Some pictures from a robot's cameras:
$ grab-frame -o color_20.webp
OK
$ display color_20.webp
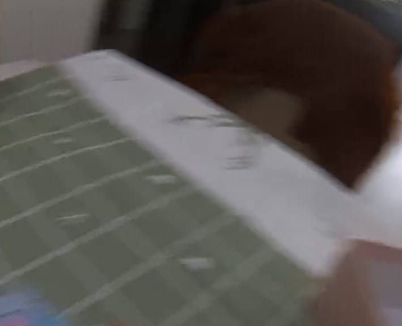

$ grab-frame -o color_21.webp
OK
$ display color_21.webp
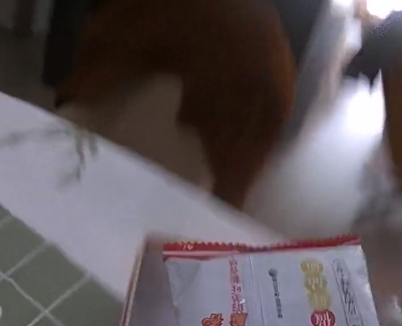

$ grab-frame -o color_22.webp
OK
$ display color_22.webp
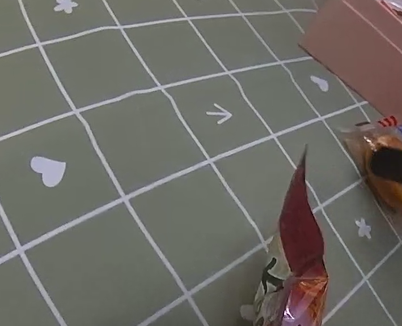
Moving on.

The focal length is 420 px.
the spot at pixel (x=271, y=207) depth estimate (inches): 8
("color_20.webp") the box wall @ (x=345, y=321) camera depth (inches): 10
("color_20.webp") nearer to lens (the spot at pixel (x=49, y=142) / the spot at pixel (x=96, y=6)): spot at pixel (x=49, y=142)
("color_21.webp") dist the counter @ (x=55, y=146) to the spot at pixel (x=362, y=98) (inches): 132
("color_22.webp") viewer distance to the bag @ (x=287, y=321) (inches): 4
